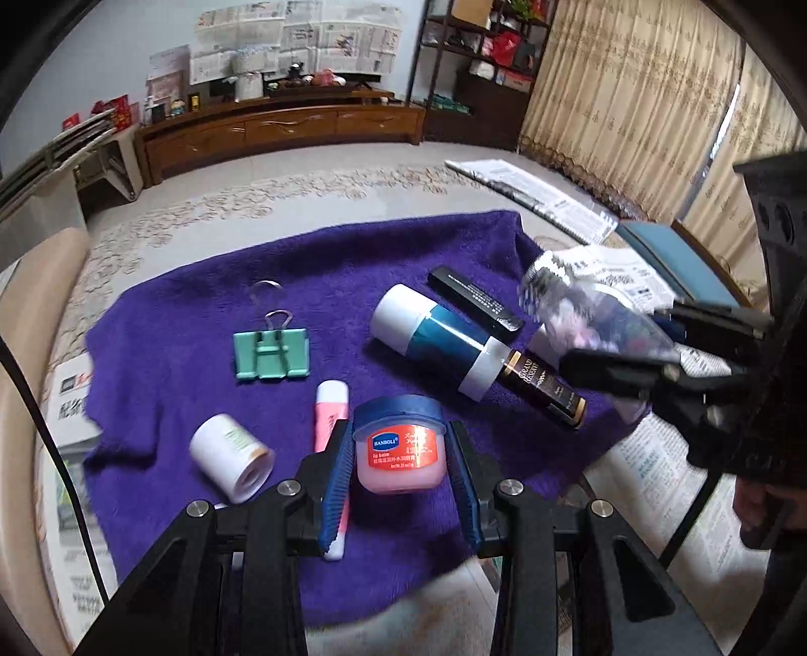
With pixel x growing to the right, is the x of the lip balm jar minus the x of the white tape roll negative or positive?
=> Positive
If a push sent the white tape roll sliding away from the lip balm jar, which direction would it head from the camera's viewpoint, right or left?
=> Left
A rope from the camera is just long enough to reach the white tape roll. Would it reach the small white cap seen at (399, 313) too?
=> No
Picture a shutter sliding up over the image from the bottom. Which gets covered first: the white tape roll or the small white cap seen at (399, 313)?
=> The white tape roll
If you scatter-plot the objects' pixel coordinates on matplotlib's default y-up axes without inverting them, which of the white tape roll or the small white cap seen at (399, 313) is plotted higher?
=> The white tape roll
